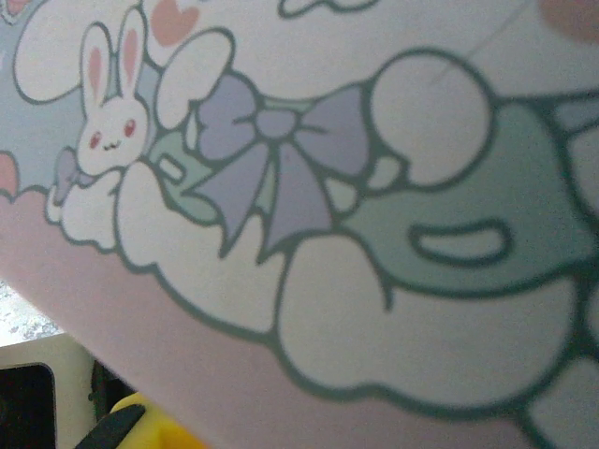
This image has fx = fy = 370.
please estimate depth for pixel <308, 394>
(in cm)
8
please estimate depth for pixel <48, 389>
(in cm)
13
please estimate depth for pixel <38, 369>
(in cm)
12
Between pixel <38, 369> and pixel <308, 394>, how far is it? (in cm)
10
